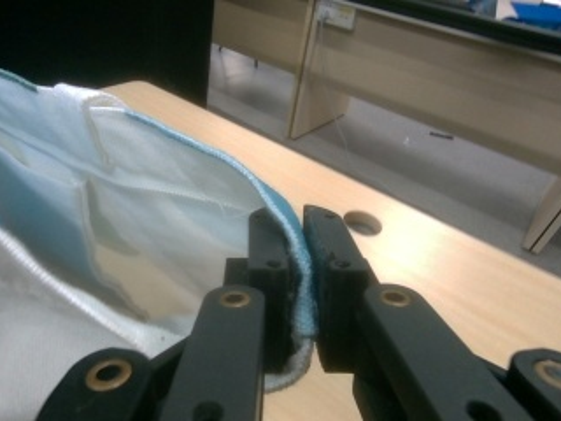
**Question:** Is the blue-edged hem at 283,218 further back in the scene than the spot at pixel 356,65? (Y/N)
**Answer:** N.

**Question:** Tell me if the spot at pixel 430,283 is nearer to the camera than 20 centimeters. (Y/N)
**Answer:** N.

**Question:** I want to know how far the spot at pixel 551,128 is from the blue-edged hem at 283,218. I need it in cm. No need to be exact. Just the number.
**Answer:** 161

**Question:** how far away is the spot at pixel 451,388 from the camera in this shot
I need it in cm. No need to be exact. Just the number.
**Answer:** 5

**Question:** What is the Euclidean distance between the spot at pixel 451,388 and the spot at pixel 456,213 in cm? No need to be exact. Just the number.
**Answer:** 189

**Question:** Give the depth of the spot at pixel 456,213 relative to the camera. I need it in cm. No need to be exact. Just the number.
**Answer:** 178

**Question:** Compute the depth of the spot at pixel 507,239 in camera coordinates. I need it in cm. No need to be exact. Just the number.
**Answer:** 168

